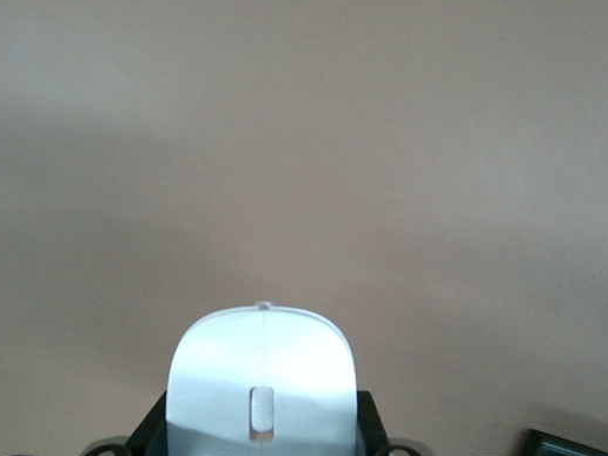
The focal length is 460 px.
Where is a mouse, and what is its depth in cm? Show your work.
Position in the image: (260, 398)
Edges: (165, 417), (356, 417)
Span in pixels = 356 - 165 = 191 px
True span ≈ 5.4 cm
Depth = focal length × true span / span in pixels = 460 × 5.4 / 191 = 13.0 cm
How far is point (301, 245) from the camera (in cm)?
29.2
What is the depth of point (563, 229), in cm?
28.3
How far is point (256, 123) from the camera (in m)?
0.280
